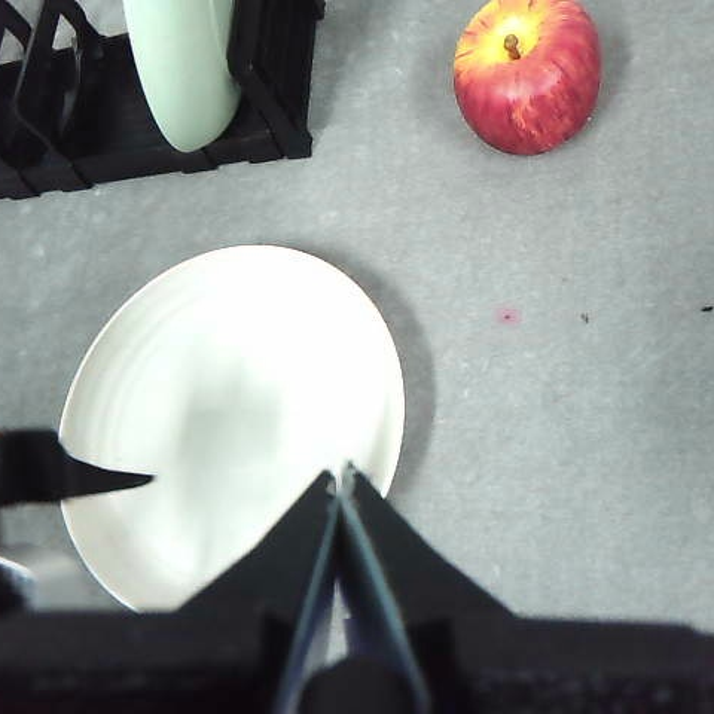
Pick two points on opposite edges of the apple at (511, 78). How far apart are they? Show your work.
True size ≈ 6.9 cm
Edge pixels: (454, 78), (600, 78)
Size in pixels = 600 - 454 = 146 px
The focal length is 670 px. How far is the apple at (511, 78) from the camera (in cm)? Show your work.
Depth = focal length · true size / size in pixels = 670 · 6.9 / 146 = 31.7 cm
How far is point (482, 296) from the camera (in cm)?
35.1
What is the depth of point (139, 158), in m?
0.44
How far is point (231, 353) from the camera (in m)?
0.39
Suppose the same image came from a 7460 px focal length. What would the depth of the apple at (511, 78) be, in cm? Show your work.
Depth = focal length · true size / size in pixels = 7460 · 6.9 / 146 = 352.6 cm
